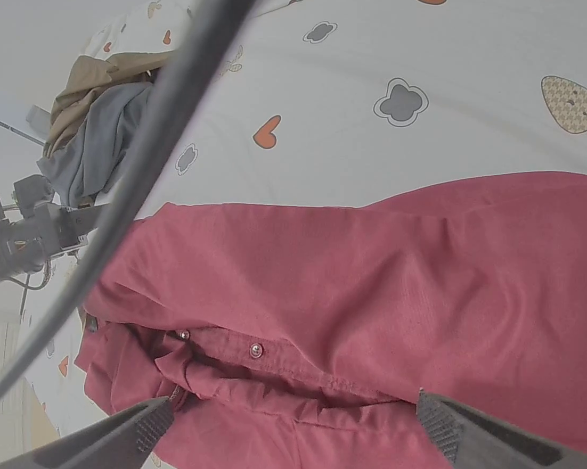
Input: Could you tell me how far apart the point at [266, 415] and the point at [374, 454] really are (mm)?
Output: 75mm
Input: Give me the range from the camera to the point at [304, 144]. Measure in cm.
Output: 25.9cm
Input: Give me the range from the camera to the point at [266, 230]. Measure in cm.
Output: 14.9cm
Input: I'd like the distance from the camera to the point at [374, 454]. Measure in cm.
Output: 12.3cm
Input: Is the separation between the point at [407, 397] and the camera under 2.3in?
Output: Nope
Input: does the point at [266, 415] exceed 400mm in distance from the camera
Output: Nope
